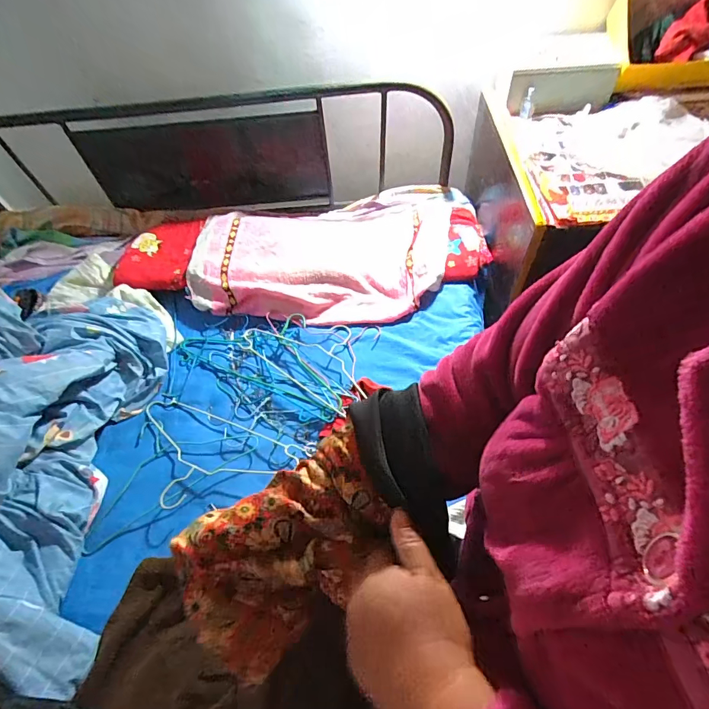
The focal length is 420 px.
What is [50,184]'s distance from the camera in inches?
47.42

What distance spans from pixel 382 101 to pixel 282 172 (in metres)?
0.322

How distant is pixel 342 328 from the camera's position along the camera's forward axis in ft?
3.428

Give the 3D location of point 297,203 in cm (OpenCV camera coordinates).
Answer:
(-17.2, -46.0, 127.0)

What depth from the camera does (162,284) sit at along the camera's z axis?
110.7cm

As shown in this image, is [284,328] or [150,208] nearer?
[284,328]

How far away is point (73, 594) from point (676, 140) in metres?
1.549

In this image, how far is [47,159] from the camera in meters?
1.140

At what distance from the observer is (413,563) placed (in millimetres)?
312

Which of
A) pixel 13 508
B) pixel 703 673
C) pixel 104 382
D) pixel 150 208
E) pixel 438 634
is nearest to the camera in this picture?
pixel 703 673

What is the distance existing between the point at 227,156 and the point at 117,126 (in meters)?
0.277

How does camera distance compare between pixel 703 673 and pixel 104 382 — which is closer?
pixel 703 673

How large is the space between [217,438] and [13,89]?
122.2 centimetres

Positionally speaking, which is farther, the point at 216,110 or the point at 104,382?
the point at 216,110

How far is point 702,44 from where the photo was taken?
3.041ft

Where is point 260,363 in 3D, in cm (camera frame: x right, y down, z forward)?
(-23.0, 2.3, 101.6)

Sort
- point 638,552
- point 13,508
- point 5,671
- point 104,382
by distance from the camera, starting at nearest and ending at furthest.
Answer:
point 638,552
point 5,671
point 13,508
point 104,382

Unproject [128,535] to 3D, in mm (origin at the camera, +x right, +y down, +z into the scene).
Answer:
(-442, 355, 810)

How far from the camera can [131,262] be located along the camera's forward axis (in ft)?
3.610

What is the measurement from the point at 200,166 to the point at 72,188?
1.300ft

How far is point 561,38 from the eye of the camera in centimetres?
93.6

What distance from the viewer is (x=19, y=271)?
123.0 centimetres

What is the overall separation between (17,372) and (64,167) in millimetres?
701
